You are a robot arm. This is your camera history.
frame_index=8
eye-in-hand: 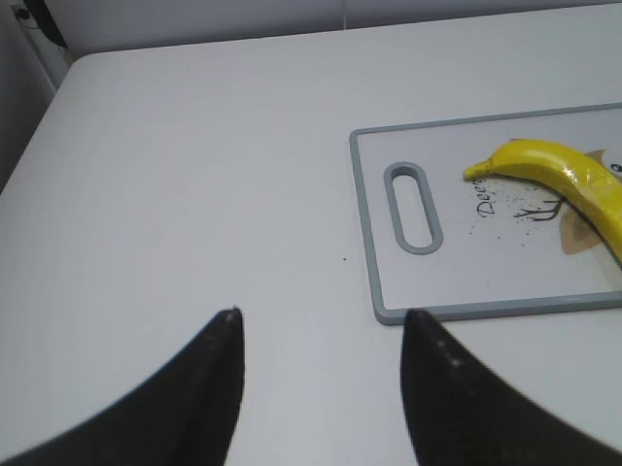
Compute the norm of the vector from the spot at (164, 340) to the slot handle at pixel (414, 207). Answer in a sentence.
The distance from the spot at (164, 340) to the slot handle at pixel (414, 207) is 24.4 centimeters.
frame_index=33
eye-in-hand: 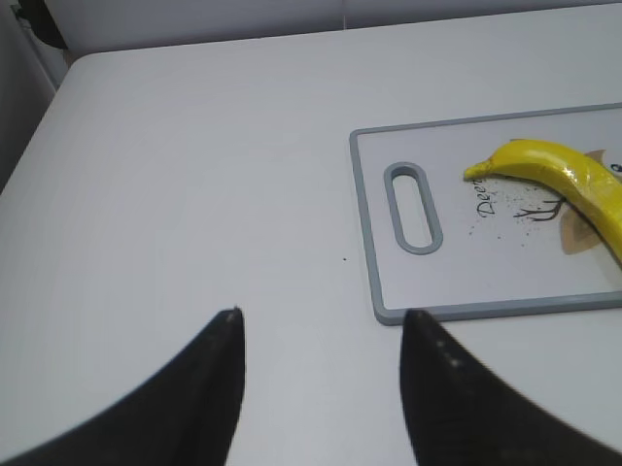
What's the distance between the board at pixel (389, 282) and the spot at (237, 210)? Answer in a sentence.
The segment joining the board at pixel (389, 282) and the spot at (237, 210) has a length of 16.6 centimeters.
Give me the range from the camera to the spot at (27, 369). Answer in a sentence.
The spot at (27, 369) has a depth from the camera of 38.0 centimeters.
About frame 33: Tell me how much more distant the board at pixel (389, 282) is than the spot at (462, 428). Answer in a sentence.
Subtracting the depth of the spot at (462, 428) from that of the board at pixel (389, 282) gives 31.3 centimeters.
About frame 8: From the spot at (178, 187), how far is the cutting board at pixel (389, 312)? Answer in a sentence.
The 3D distance between the spot at (178, 187) and the cutting board at pixel (389, 312) comes to 25.5 centimeters.
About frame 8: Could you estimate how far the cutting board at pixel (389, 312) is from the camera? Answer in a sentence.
The camera sees the cutting board at pixel (389, 312) at a depth of 37.2 centimeters.
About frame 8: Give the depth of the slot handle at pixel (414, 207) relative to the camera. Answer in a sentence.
Looking through the camera, the slot handle at pixel (414, 207) is about 43.8 centimeters away.
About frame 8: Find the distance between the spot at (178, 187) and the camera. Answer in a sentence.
From where the picture was taken, the spot at (178, 187) is about 49.3 centimeters away.
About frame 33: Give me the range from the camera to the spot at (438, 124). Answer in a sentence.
The estimated depth of the spot at (438, 124) from the camera is 50.4 centimeters.
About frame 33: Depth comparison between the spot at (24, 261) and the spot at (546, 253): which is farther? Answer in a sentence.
In terms of distance to the camera, between the spot at (24, 261) and the spot at (546, 253) the larger belongs to the spot at (24, 261).
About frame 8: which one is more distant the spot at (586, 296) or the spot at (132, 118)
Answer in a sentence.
When the spot at (586, 296) and the spot at (132, 118) are compared by camera distance, the farther is the spot at (132, 118).
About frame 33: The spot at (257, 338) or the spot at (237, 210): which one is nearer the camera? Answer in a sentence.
Between the spot at (257, 338) and the spot at (237, 210), the lens is nearest to the spot at (257, 338).
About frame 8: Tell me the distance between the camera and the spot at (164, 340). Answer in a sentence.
In camera coordinates, the spot at (164, 340) has a depth of 38.3 centimeters.
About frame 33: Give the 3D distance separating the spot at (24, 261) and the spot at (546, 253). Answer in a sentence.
The straight-line distance between the spot at (24, 261) and the spot at (546, 253) is 46.5 centimeters.
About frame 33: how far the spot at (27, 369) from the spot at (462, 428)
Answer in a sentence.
The actual distance between the spot at (27, 369) and the spot at (462, 428) is close to 40.2 centimeters.
